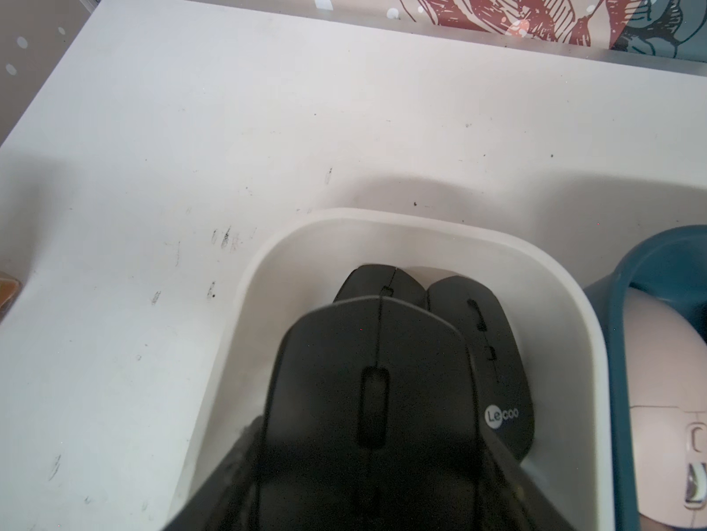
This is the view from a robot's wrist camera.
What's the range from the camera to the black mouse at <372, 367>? About 75 mm
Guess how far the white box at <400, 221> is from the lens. About 146 mm
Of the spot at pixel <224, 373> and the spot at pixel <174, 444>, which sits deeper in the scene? The spot at pixel <174, 444>
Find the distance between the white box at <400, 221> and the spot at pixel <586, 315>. About 88 mm
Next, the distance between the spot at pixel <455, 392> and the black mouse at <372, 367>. About 22 mm
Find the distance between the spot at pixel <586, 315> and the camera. About 123 mm
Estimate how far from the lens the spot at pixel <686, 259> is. About 142 mm
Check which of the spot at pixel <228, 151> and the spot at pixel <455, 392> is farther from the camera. The spot at pixel <228, 151>
